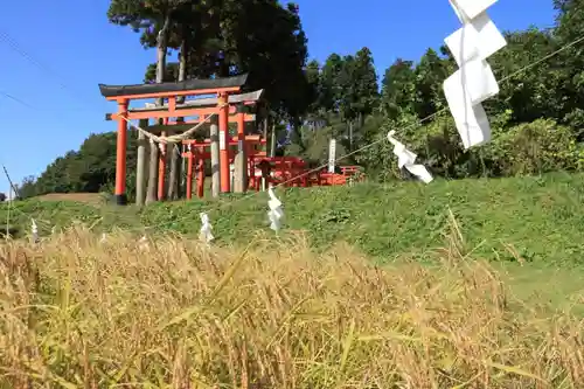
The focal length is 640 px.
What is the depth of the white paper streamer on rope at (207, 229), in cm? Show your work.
Edges: (202, 212), (207, 243)
Real size: about 29.6 cm
Size in the image = sqrt((207 - 202)^2 + (243 - 212)^2) = 31 px
Distance from the camera = focal length * real size / size in the image = 640 * 29.6 / 31 = 611.1 cm
